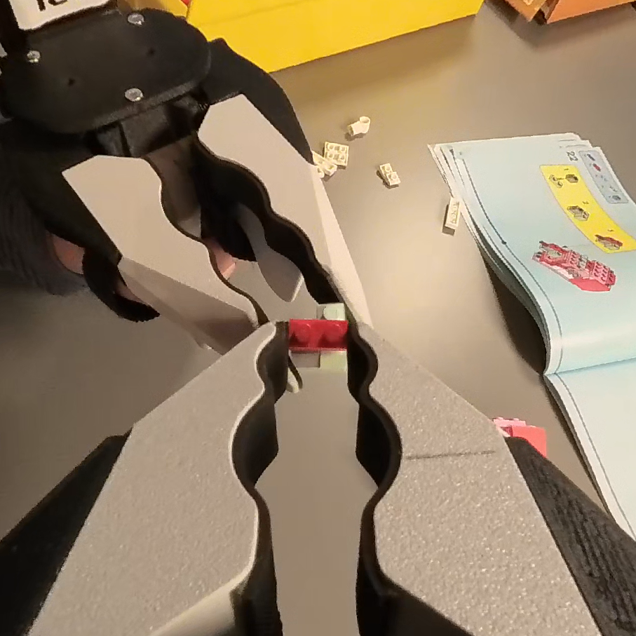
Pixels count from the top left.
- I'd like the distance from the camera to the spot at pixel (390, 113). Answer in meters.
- 0.428 meters
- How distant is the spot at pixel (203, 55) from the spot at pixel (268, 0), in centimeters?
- 19.4 centimeters
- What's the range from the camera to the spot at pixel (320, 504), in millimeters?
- 261 millimeters
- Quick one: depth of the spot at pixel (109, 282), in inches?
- 7.6 inches
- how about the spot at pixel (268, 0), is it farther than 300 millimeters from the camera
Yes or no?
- yes
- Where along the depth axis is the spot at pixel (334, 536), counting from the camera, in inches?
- 10.0 inches
